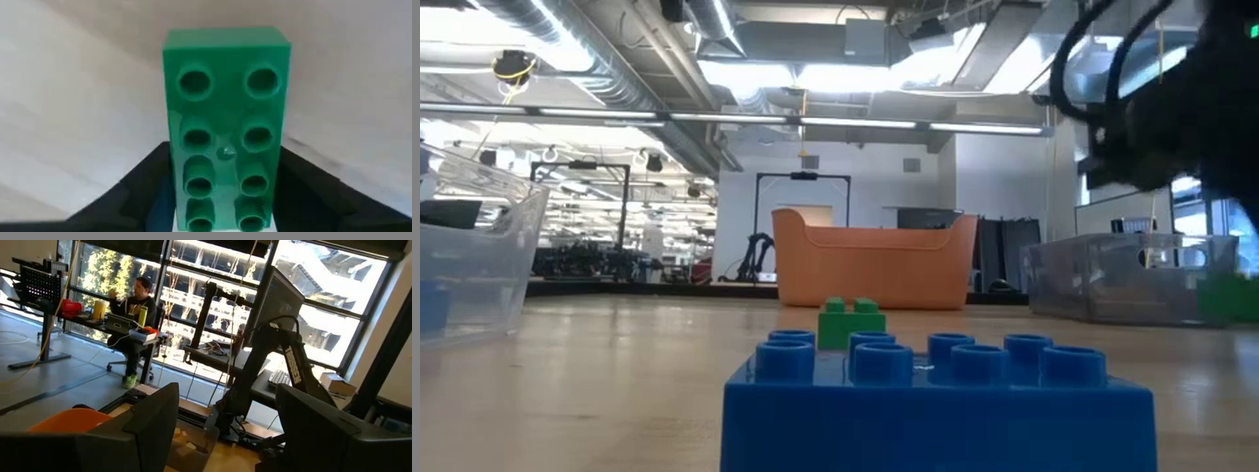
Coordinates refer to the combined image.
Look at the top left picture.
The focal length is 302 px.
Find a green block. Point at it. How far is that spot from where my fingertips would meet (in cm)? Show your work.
Where the fingertips would meet: at (225, 154), depth ≈ 10.9 cm
Green block: at (225, 96), depth ≈ 7.5 cm
Forward = object depth − fingertip depth = 7.5 − 10.9 = -3.4 cm
Right of the fingertips ≈ -0.3 cm
Down from the fingertips ≈ -2.0 cm
Total distance = √(forward² + right² + down²) = √((-3.4)² + (-0.3)² + (-2.0)²) = 4.0 cm
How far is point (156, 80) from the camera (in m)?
0.111
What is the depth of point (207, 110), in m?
0.077
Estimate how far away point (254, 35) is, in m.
0.076
